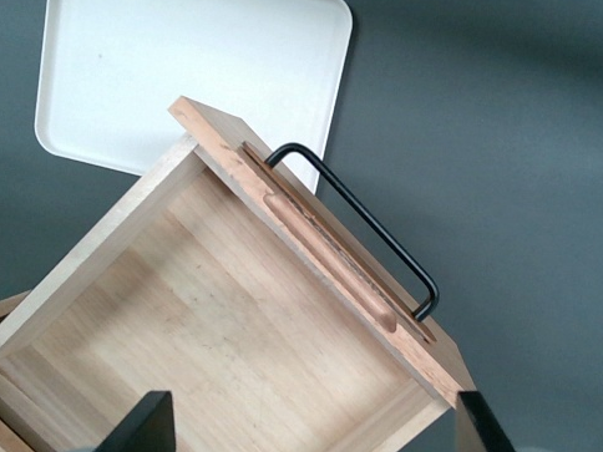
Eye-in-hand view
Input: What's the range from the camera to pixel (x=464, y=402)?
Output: 13 cm
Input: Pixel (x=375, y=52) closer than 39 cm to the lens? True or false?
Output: False
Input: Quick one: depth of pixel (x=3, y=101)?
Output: 67 cm
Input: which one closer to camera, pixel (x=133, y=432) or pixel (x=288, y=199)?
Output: Pixel (x=133, y=432)
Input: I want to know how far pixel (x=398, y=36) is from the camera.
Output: 57 cm
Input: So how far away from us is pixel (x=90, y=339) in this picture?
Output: 46 cm
